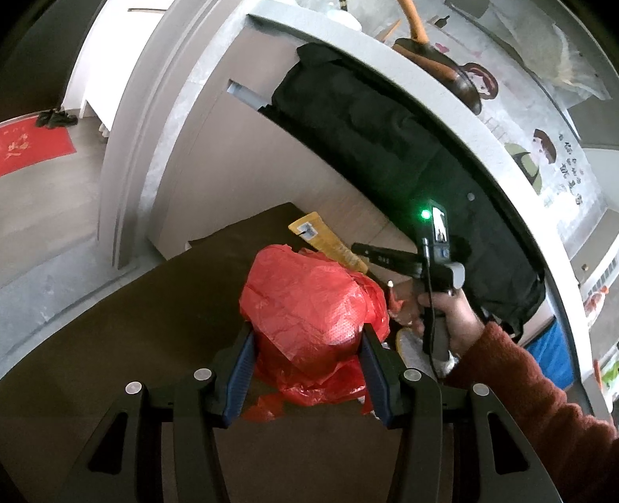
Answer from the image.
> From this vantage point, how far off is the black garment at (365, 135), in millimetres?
353 millimetres
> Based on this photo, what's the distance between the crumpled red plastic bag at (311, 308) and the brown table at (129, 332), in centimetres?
13.0 centimetres
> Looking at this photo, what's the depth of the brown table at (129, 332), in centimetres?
12.6 centimetres
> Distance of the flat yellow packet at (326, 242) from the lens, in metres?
0.396 metres
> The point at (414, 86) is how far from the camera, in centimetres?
29.0 centimetres
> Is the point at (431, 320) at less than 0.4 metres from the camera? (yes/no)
yes
